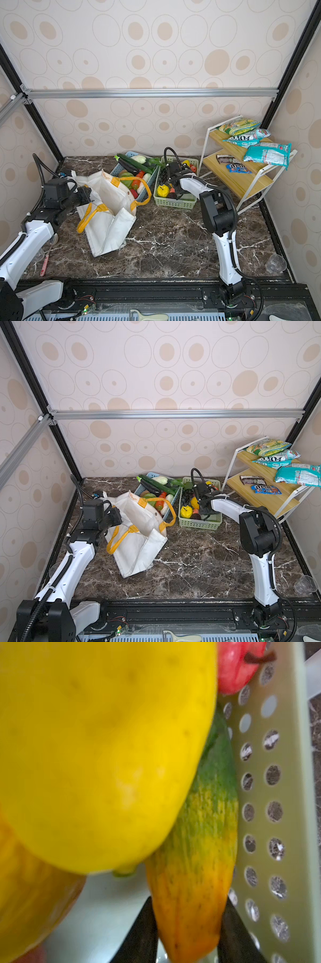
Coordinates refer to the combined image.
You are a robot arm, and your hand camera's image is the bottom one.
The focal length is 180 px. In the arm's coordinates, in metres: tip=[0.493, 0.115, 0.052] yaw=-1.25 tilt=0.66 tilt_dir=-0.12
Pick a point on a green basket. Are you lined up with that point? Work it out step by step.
Green basket: pixel (290, 781)
Spot straight below the gripper: (185, 903)
Gap right in the picture: about 0.030 m
Gap up in the picture: about 0.054 m
Picture right, in the arm's axes = (cos(yaw), sin(yaw)) = (cos(-1.25), sin(-1.25)) = (0.315, -0.949)
Picture up, in the arm's axes = (-sin(yaw), cos(yaw)) = (0.949, 0.315)
Move = gap right * picture right + gap up * picture up = 0.030 * (0.315, -0.949) + 0.054 * (0.949, 0.315) = (0.061, -0.011) m
New position = tip + move = (0.493, 0.115) + (0.061, -0.011) = (0.554, 0.104) m
Distance to move = sqrt(0.061^2 + (-0.011)^2) = 0.062 m
Lined up (within 0.02 m)? 0.062 >= 0.02, so no
